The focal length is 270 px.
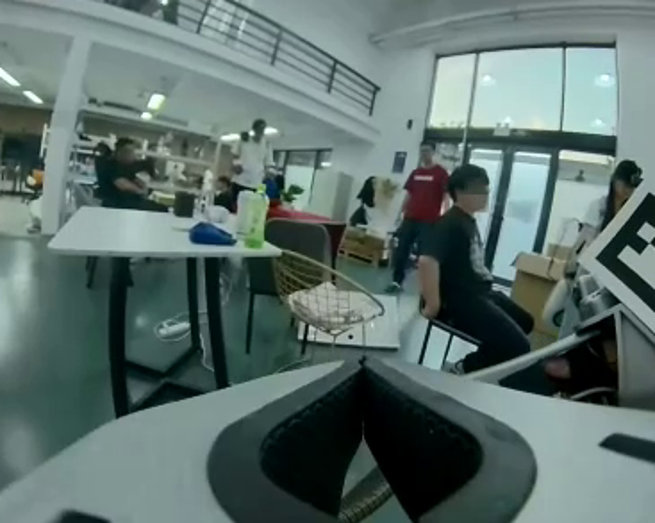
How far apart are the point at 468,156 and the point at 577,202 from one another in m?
2.003

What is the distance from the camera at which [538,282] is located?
230.3cm

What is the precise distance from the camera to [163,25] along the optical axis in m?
2.288

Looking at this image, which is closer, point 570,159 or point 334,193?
point 570,159

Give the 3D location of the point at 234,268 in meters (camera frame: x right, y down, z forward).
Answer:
(-1.029, 0.090, 2.954)

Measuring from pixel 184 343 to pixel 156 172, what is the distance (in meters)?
3.217

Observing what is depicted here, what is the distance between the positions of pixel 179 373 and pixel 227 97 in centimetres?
447.1

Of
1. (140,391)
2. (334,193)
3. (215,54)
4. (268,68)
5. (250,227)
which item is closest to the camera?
(250,227)

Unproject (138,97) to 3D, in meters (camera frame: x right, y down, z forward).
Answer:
(-3.823, -3.094, 4.193)

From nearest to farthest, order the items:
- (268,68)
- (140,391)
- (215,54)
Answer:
(140,391), (215,54), (268,68)

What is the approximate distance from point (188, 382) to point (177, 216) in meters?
0.786

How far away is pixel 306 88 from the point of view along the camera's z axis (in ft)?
12.769

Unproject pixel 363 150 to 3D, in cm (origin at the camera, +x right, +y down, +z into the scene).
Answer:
(76.2, -241.2, 551.0)

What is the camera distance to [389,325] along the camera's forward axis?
2151 millimetres

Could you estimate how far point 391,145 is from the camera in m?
5.028

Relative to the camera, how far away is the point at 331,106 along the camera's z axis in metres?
4.343

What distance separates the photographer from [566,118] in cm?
290.8

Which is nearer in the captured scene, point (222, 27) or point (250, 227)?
point (250, 227)

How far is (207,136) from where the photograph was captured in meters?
3.506

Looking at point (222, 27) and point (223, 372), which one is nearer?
point (223, 372)

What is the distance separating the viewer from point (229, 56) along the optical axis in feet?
9.713

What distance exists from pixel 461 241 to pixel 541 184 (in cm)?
355.3

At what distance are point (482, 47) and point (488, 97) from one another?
1070 millimetres
